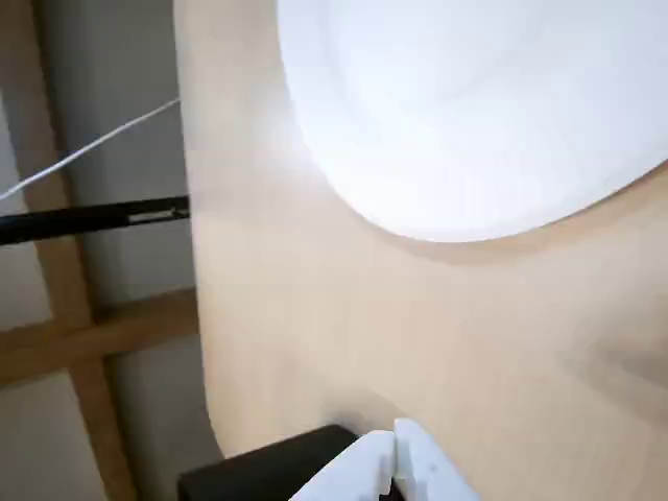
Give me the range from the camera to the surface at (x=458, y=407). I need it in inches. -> 6.3
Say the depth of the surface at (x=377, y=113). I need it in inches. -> 6.0
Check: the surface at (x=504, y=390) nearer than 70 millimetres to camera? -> no
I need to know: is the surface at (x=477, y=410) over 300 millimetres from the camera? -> no
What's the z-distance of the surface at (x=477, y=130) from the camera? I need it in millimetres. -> 121
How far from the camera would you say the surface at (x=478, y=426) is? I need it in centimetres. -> 15.6
